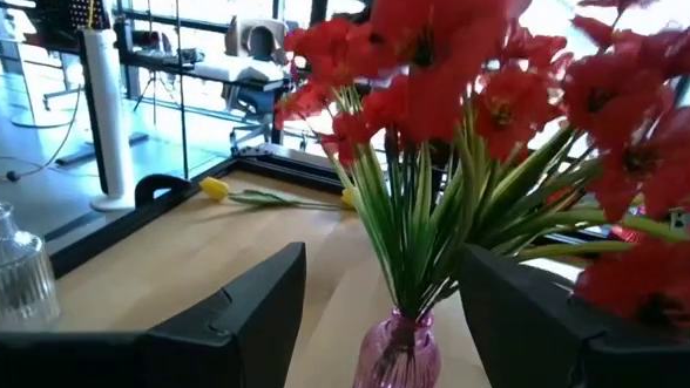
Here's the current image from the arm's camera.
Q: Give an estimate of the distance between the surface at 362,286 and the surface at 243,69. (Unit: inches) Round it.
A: Somewhere around 73 in.
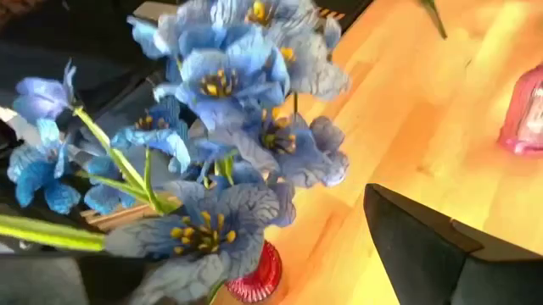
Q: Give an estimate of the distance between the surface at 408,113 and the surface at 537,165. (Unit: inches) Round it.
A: Somewhere around 7 in.
